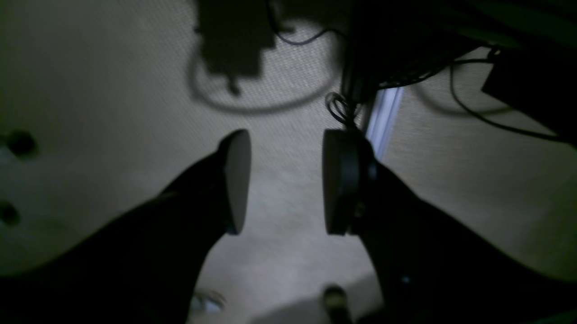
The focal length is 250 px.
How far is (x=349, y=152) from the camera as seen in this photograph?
82 mm

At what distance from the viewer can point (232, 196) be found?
0.304 ft

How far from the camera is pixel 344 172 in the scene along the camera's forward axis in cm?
8.1
